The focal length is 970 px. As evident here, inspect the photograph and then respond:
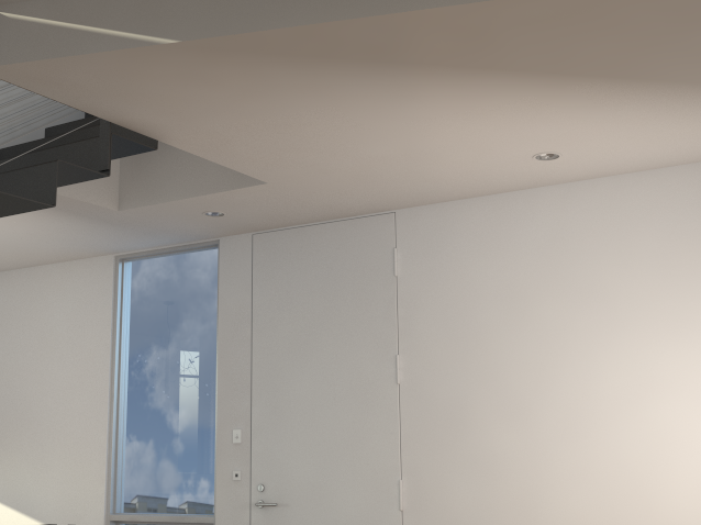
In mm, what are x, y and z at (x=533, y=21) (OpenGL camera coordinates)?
(523, 689, -2774)

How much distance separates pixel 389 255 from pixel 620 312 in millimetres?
1196

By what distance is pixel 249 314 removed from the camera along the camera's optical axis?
5.26m

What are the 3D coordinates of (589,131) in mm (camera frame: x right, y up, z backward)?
(919, 505, -3733)

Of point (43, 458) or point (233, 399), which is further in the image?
point (43, 458)

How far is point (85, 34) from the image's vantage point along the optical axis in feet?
9.77

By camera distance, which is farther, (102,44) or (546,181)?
(546,181)

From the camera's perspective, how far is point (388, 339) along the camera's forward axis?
4793 mm

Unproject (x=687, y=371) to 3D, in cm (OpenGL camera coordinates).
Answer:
(140, -45, -404)

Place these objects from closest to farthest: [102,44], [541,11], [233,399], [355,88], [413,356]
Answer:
1. [541,11]
2. [102,44]
3. [355,88]
4. [413,356]
5. [233,399]

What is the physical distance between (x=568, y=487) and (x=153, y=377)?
8.32 feet

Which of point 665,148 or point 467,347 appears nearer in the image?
point 665,148

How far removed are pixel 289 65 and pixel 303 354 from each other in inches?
88.7

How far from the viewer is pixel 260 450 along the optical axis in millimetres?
5076

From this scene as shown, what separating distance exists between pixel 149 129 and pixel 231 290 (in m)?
1.83

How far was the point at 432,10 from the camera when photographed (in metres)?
2.70

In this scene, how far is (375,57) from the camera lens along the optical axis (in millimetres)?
3017

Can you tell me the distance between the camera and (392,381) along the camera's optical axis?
4.74 m

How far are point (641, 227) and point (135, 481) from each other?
316 cm

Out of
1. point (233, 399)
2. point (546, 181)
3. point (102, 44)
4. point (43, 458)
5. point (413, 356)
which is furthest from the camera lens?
point (43, 458)

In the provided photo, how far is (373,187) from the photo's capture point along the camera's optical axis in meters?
4.48

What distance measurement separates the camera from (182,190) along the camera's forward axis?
183 inches

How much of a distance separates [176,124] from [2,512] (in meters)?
3.48
